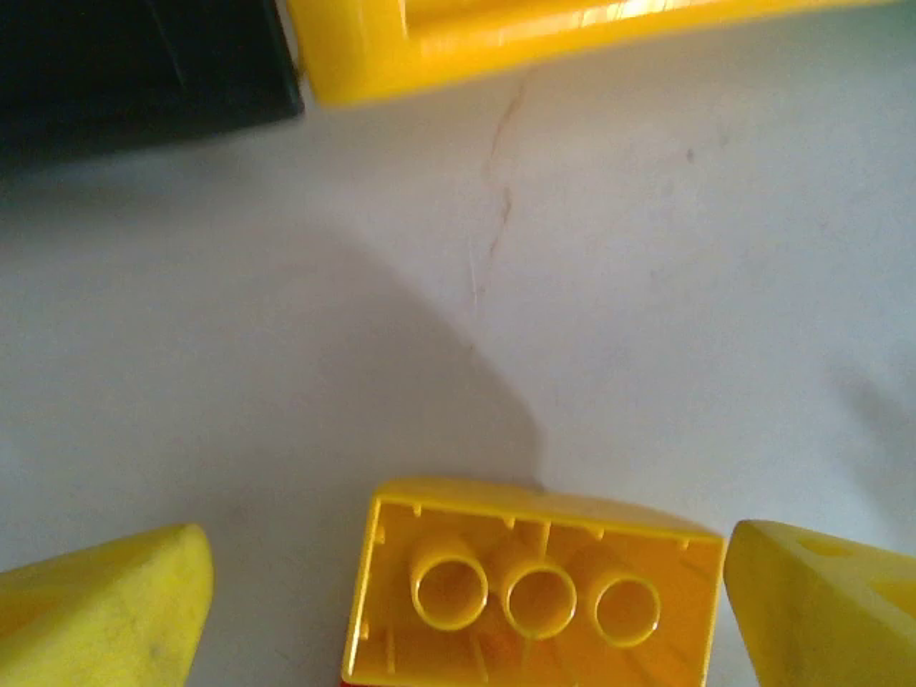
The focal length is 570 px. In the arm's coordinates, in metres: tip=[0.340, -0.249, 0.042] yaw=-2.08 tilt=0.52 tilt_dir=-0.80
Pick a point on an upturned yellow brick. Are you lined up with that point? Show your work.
Upturned yellow brick: at (530, 587)
Where the gripper would land: (467, 551)
Offset right in the image ≈ 0.010 m
Offset up in the image ≈ -0.006 m
Image right, in the arm's axes = (cos(yaw), sin(yaw)) = (cos(-2.08), sin(-2.08)) = (-0.487, -0.873)
Image up, in the arm's axes = (-sin(yaw), cos(yaw)) = (0.873, -0.487)
Move = offset right × image right + offset up × image up = 0.010 × (-0.487, -0.873) + (-0.006) × (0.873, -0.487) = (-0.010, -0.006) m
Goal = tip + move = (0.340, -0.249) + (-0.010, -0.006) = (0.330, -0.255) m
Distance to move = √((-0.010)² + (-0.006)²) = 0.012 m
Lined up (within 0.02 m)? 0.012 < 0.02, so yes
